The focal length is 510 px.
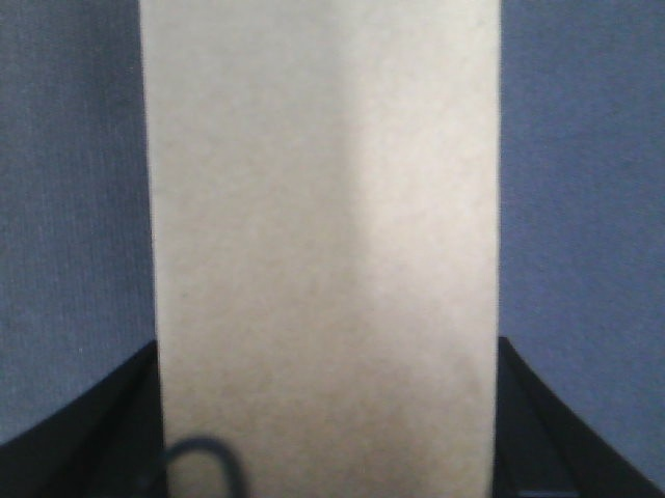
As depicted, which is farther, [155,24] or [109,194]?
[109,194]

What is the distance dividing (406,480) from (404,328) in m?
0.022

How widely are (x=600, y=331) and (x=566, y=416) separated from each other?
0.687 ft

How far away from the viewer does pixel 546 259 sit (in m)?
0.256

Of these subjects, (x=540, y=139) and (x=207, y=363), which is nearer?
(x=207, y=363)

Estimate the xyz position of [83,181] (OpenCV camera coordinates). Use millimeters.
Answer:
(-112, -21, 245)

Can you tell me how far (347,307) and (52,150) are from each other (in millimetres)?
218

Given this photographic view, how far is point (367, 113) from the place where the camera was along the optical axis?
2.90 inches

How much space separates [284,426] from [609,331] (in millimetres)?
240

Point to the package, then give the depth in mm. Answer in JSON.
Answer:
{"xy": [322, 239], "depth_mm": 75}

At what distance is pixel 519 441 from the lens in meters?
0.077

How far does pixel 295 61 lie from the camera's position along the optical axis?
0.242ft

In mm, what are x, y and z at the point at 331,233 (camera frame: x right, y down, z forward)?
(2, 1, 75)

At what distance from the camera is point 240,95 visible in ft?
0.245

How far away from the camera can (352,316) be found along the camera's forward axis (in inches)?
2.95

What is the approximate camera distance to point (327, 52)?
7.3cm

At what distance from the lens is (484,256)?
0.076m
